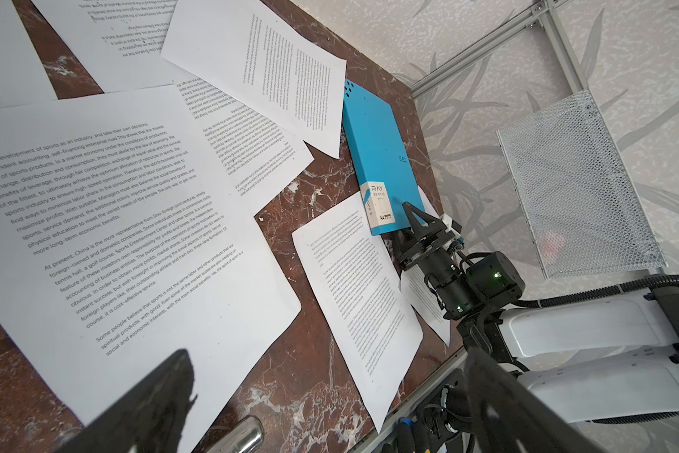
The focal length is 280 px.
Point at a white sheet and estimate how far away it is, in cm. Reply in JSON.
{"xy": [343, 256], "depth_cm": 44.5}
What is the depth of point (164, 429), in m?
0.081
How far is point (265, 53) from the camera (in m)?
0.444
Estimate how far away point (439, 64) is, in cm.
85.4
